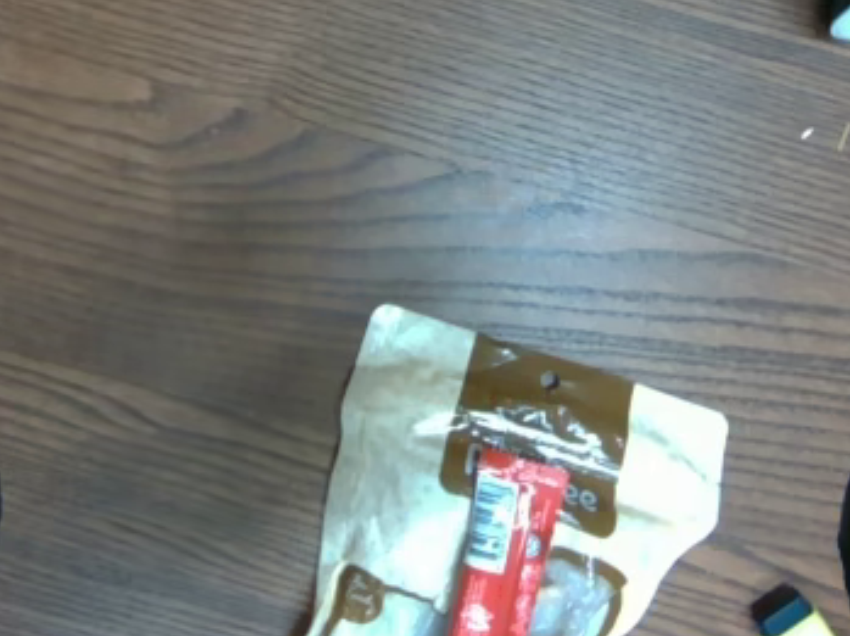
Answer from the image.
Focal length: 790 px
Starting at the yellow highlighter near <790, 615> in the picture, would you move down or up to reach the snack bag near <456, 395>?
Up
If I jog the gripper right, will it be heading away from the snack bag near <456, 395>? Write 1 for yes and 0 for no.
0
To get to the yellow highlighter near <790, 615>, must the snack bag near <456, 395> move right or left in the picture?
Right
